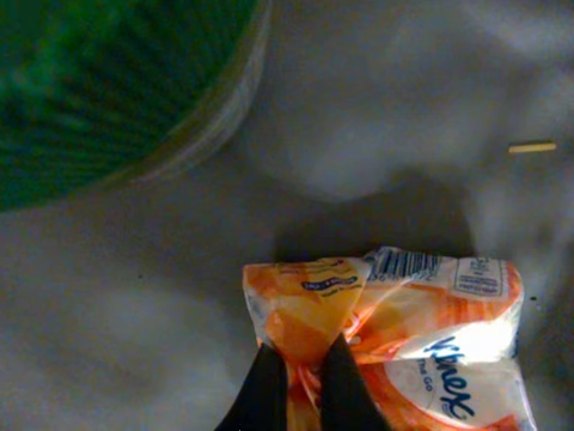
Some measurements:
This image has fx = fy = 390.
- Which sits in front relative to the camera, the spot at (549, 389) or the spot at (367, 363)?
(A) the spot at (367, 363)
(B) the spot at (549, 389)
- A
- distance camera the spot at (553, 246)
(A) 5.3cm
(B) 11.0cm
- B
- Distance, the small striped label at (404, 262) to the spot at (496, 70)?
(A) 3.3cm
(B) 10.1cm
(C) 5.8cm
(D) 17.7cm
- C
- What is the direct line distance between the spot at (536, 348) and the spot at (367, 363)?
(A) 1.3cm
(B) 2.9cm
(C) 6.4cm
(D) 0.6cm
- C
- What is the Euclidean distance between the spot at (549, 389) and the spot at (553, 246)?
(A) 46.5cm
(B) 9.6cm
(C) 21.2cm
(D) 4.4cm
- D
- What's the depth of the small striped label at (404, 262) in this frame?
(A) 17.3cm
(B) 10.0cm
- B
